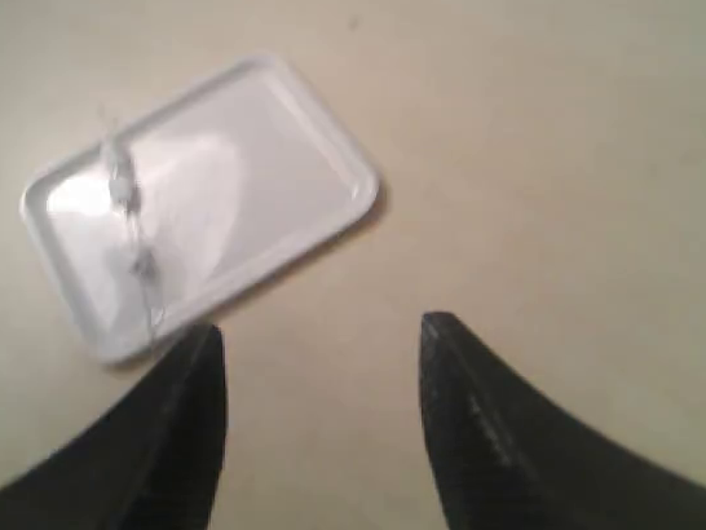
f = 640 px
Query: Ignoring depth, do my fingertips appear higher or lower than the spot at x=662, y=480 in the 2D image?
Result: higher
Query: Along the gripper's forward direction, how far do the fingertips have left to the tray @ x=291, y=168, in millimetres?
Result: ~382 mm
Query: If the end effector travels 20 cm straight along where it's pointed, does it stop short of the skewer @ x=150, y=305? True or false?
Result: true
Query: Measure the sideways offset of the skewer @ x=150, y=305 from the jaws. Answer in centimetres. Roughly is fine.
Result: 12 cm left
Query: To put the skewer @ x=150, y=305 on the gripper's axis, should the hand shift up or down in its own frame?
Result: down
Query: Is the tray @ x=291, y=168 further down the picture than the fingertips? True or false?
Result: false
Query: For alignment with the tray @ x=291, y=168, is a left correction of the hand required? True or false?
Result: true
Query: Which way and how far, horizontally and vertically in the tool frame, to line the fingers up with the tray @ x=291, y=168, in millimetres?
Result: 16 mm left, 84 mm down
